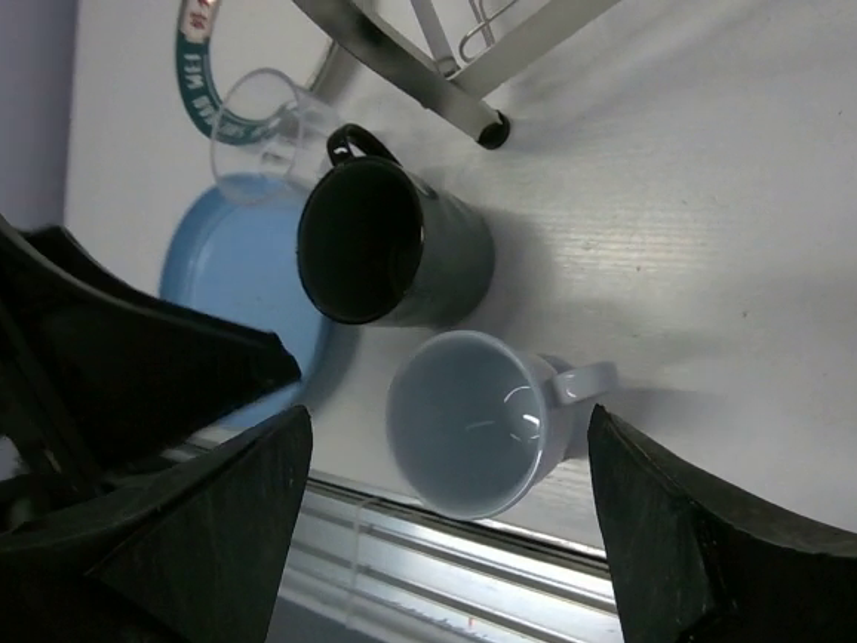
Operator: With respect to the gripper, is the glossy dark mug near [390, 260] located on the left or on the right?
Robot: left
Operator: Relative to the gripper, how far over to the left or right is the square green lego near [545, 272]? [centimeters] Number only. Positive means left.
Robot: square green lego not found
